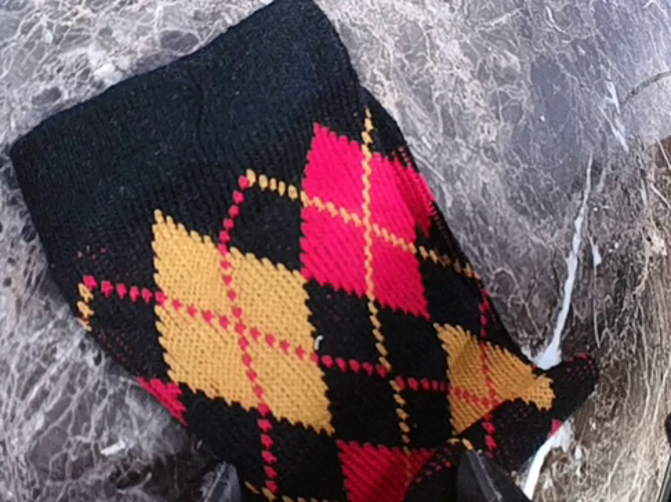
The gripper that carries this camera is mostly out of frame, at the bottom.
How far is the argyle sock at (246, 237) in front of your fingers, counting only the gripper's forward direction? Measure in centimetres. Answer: 3 cm.
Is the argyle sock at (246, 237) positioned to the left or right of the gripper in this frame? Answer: Left.
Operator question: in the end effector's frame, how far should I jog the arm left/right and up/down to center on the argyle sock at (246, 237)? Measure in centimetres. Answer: Left: 2 cm, up: 4 cm.
